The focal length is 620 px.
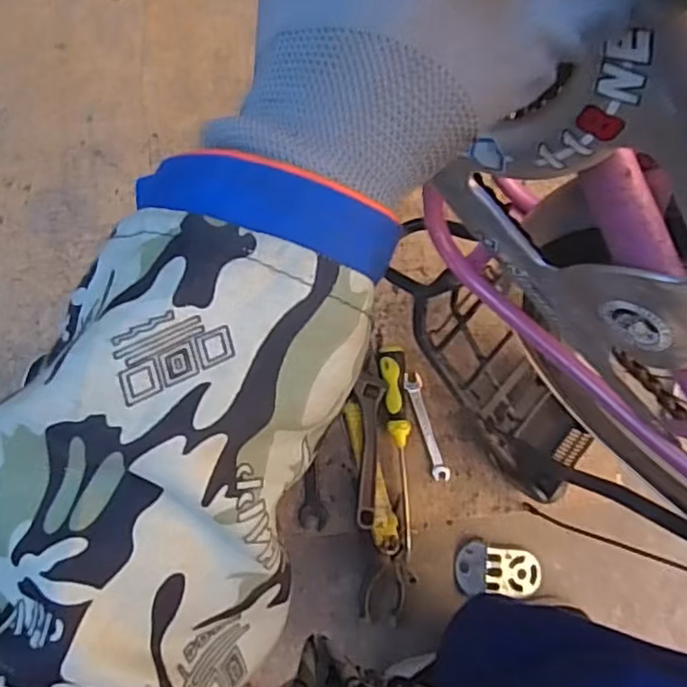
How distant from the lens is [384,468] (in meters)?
0.783

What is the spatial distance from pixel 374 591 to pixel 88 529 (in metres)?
0.676

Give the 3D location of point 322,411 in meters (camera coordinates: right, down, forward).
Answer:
(-0.008, 0.019, 0.184)

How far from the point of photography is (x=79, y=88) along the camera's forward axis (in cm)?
72.2

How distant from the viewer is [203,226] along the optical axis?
0.161 metres

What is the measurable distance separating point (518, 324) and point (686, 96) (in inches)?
10.76

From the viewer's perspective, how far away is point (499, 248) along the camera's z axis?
404 mm

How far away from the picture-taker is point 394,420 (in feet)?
2.557

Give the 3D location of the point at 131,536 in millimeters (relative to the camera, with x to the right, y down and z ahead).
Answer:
(-58, 51, 162)

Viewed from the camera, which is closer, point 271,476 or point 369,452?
point 271,476

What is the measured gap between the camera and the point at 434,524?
0.822m

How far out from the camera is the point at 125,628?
165 millimetres

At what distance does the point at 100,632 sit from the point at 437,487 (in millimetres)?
667

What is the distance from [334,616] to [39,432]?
691 mm

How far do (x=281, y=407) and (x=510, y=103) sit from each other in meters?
0.113

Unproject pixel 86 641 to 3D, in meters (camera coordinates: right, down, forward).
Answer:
(-0.067, 0.077, 0.157)

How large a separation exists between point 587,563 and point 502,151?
2.275 ft

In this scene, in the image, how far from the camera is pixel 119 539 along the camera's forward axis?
0.529 feet

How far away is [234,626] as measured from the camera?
0.193 meters
